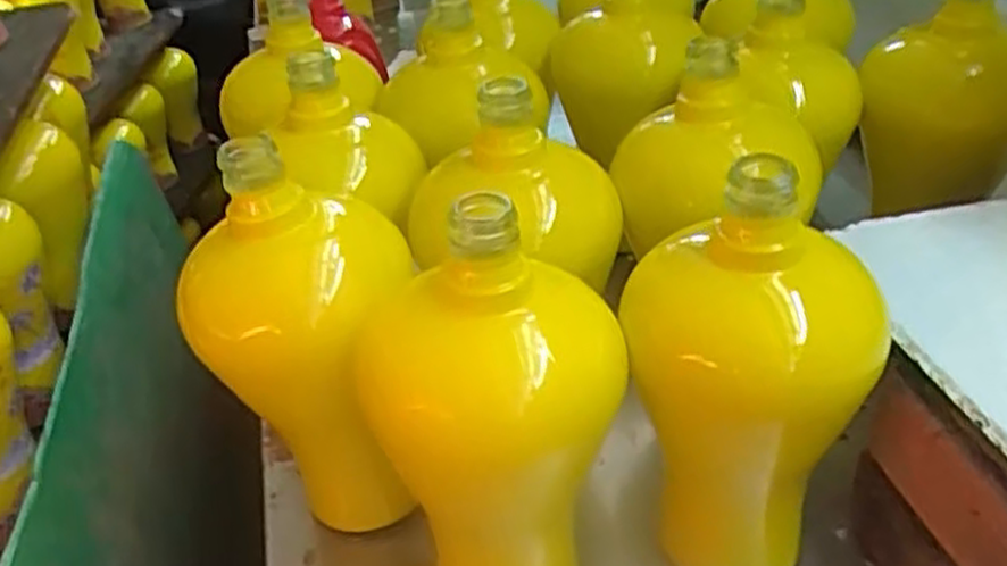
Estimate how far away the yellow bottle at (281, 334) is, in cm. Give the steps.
Edges: (228, 141), (386, 526)
True size: about 20.0 cm
Apparent size = sqrt((386 - 228)^2 + (526 - 141)^2) = 416 px
Focal length: about 900 px
Depth = focal length * true size / apparent size = 900 * 20.0 / 416 = 43.3 cm
